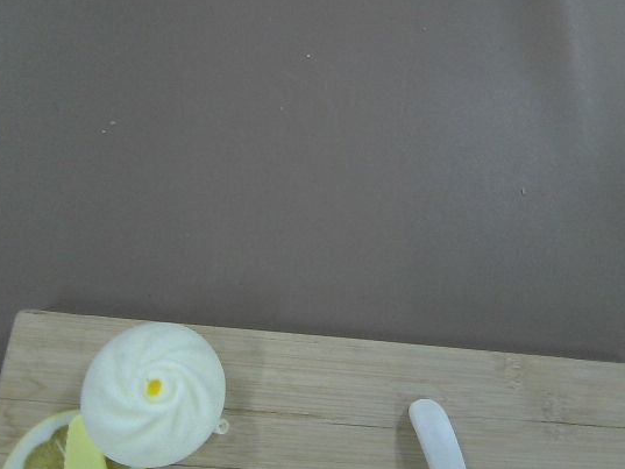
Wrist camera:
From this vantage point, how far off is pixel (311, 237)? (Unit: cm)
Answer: 30.6 cm, roughly.
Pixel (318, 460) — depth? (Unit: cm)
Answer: Its depth is about 25.2 cm.
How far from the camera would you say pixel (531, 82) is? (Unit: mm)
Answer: 368 mm or so.
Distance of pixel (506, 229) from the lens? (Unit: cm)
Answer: Its depth is about 32.7 cm.
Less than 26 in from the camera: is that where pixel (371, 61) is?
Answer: yes
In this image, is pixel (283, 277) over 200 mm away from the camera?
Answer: yes
